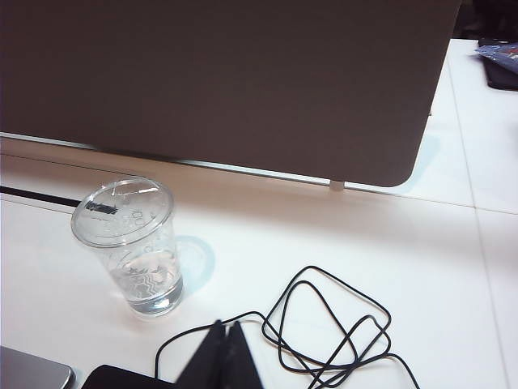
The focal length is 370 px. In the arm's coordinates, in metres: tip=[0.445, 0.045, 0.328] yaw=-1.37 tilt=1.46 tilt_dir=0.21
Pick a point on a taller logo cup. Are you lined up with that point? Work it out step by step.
Taller logo cup: at (133, 242)
Going straight down, the gripper lands: below the picture
Error right in the picture ≈ -0.117 m
Error up in the picture ≈ 0.179 m
Picture right, in the arm's axes = (cos(yaw), sin(yaw)) = (cos(-1.37), sin(-1.37)) = (0.199, -0.980)
Picture up, in the arm's axes = (-sin(yaw), cos(yaw)) = (0.980, 0.199)
Move = error right * picture right + error up * picture up = -0.117 * (0.199, -0.980) + 0.179 * (0.980, 0.199) = (0.152, 0.150) m
Target = tip + move = (0.445, 0.045) + (0.152, 0.150) = (0.597, 0.195) m
Length of the move = sqrt(0.152^2 + 0.150^2) = 0.214 m
Lined up (within 0.02 m)? 0.214 >= 0.02, so no
